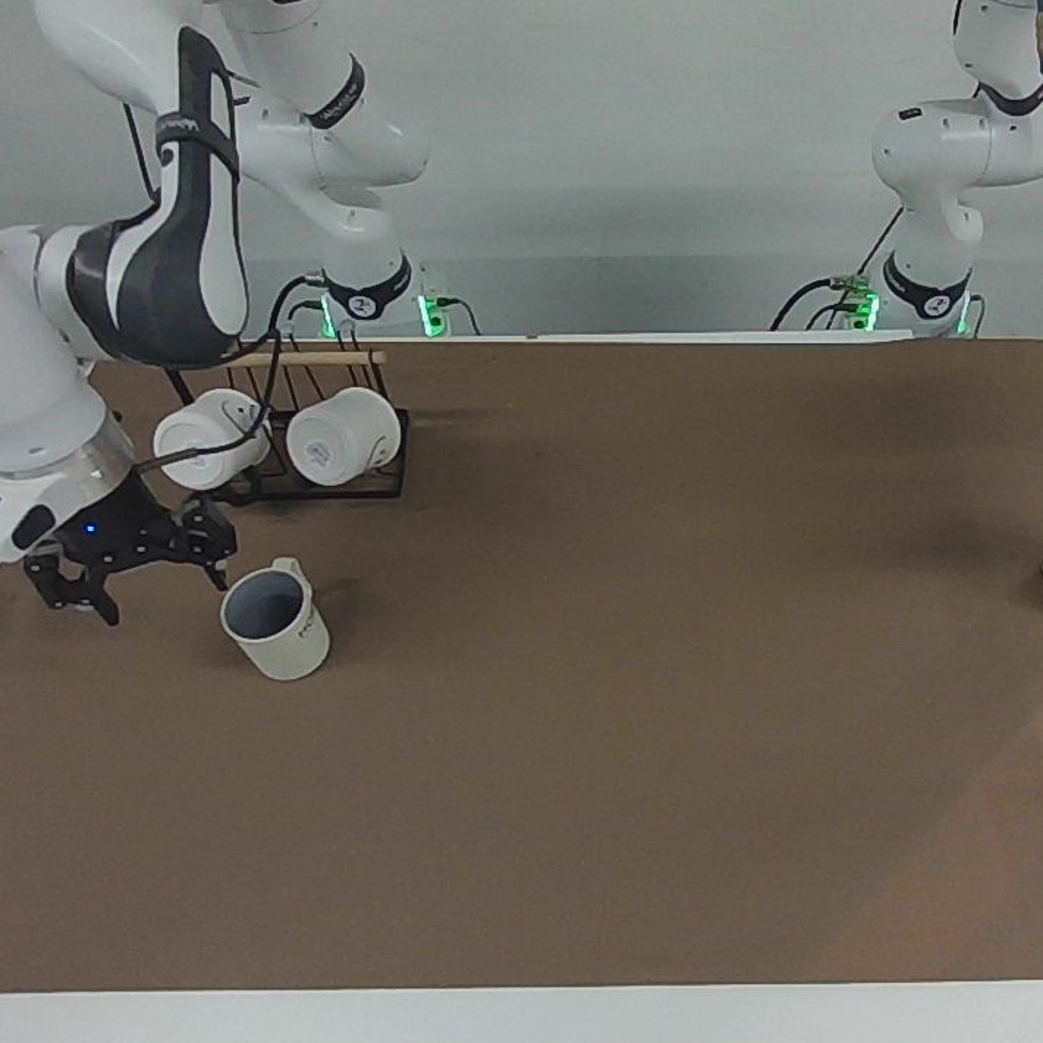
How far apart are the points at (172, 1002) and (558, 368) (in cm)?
81.0
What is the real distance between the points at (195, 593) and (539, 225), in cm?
109.8
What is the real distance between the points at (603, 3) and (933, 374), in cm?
84.2
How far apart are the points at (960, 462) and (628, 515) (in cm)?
42.3
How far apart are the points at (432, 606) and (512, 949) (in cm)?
36.7
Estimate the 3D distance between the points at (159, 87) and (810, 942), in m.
0.864
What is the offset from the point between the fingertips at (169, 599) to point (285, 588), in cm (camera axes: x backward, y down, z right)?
-12.0, 0.1, 5.5
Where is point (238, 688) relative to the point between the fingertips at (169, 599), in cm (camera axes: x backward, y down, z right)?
-12.9, 10.5, 0.2
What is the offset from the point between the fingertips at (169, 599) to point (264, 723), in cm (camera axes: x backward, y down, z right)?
-10.7, 13.7, 3.9
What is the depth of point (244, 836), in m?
0.848
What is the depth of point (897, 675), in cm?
96.3
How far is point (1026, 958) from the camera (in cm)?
79.6
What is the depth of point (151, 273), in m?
0.604
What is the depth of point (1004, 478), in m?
1.112
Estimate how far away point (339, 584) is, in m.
1.012
